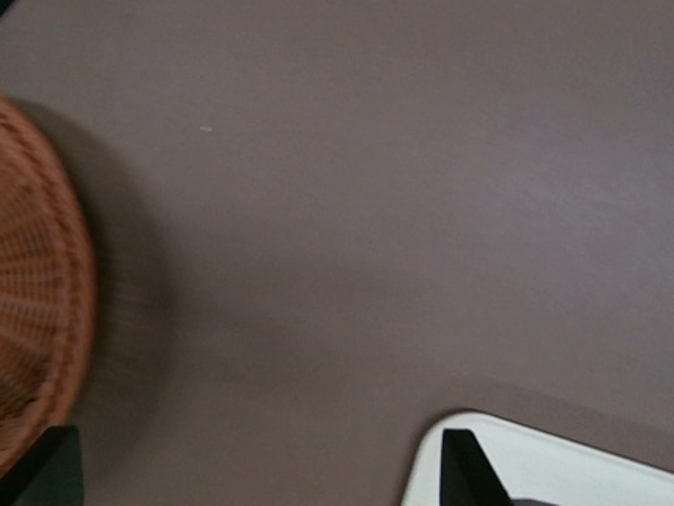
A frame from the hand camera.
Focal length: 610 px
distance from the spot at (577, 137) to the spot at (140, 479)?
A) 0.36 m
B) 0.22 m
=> A
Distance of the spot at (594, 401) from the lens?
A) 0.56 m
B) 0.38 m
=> B
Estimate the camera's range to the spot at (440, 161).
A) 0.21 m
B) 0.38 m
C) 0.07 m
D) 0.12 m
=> B
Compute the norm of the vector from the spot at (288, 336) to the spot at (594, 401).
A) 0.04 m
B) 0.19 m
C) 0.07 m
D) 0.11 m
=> B
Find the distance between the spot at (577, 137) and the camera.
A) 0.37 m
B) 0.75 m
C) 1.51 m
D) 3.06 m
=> A
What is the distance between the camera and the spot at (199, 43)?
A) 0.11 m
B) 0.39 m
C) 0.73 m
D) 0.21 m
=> B
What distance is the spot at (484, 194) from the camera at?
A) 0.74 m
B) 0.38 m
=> B
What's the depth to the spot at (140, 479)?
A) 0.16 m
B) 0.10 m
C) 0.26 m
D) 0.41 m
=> D
